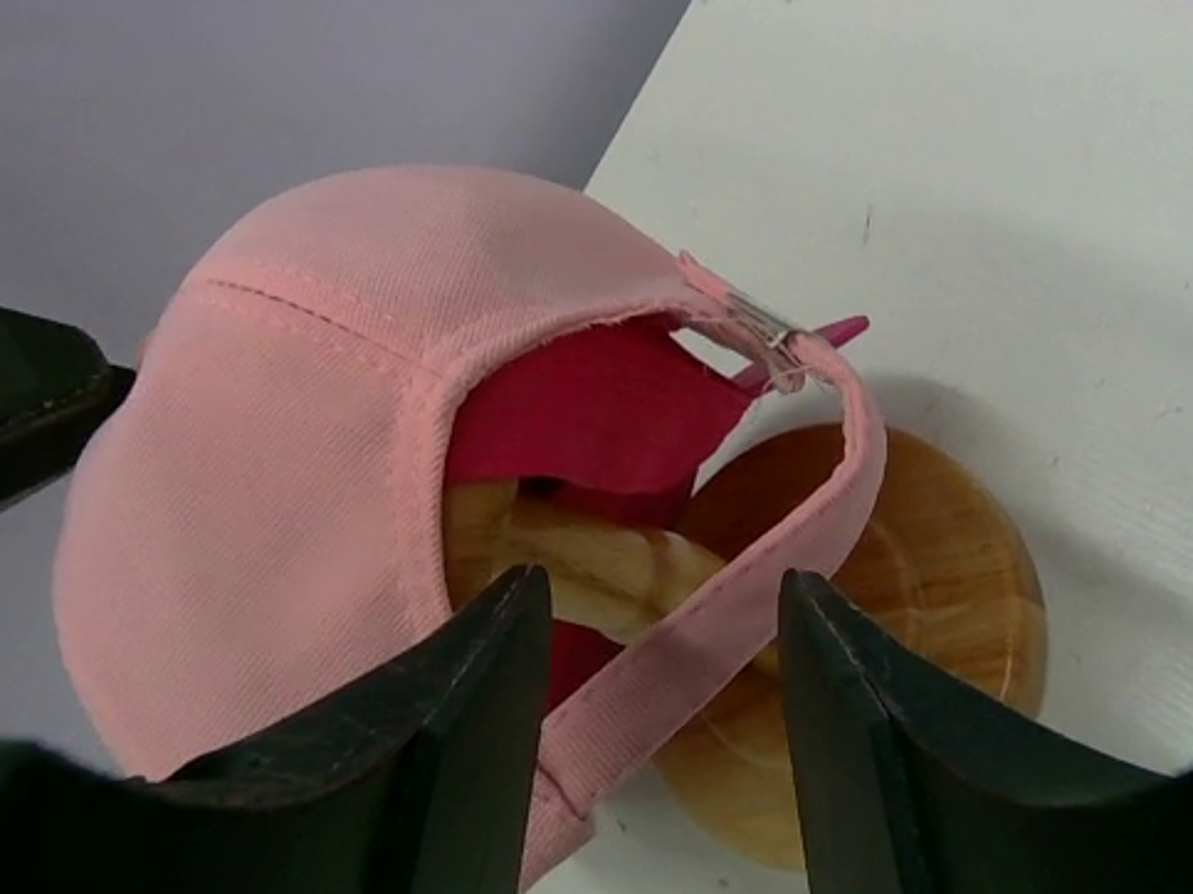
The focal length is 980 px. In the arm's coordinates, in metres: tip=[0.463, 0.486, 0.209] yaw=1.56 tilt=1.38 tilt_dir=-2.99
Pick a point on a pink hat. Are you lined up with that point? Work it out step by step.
Pink hat: pixel (250, 554)
Going straight down, the gripper lands at: (746, 611)
Gap right in the image ≈ -0.055 m
Gap up in the image ≈ 0.006 m
Image right, in the arm's axes = (cos(yaw), sin(yaw)) = (cos(1.56), sin(1.56)) = (0.011, 1.000)
Image up, in the arm's axes = (-sin(yaw), cos(yaw)) = (-1.000, 0.011)
Move = gap right × image right + gap up × image up = -0.055 × (0.011, 1.000) + 0.006 × (-1.000, 0.011) = (-0.007, -0.055) m
Goal = tip + move = (0.463, 0.486) + (-0.007, -0.055) = (0.456, 0.431) m
Distance to move = √((-0.007)² + (-0.055)²) = 0.055 m
Lined up (within 0.02 m)? 0.055 ≥ 0.02, so no
